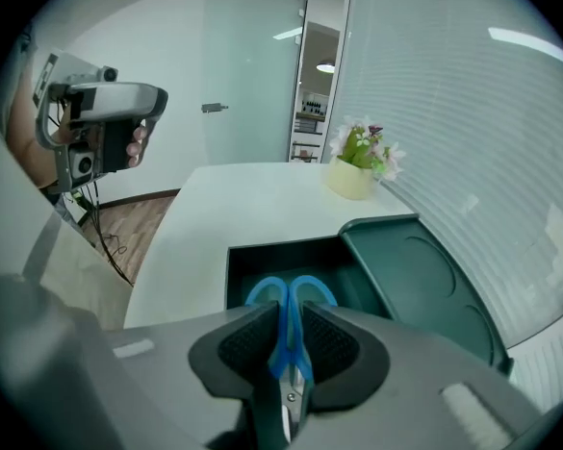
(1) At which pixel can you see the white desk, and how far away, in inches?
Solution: (243, 200), 12.0 in
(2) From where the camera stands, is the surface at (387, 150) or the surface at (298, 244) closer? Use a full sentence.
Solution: Between the surface at (387, 150) and the surface at (298, 244), the one that comes first in depth is the surface at (298, 244).
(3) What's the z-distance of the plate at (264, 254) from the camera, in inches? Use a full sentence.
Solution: This photo doesn't show any plate.
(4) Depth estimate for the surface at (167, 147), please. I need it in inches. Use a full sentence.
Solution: From where the picture was taken, the surface at (167, 147) is about 46.7 in away.
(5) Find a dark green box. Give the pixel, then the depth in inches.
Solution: (235, 272), 5.6 in
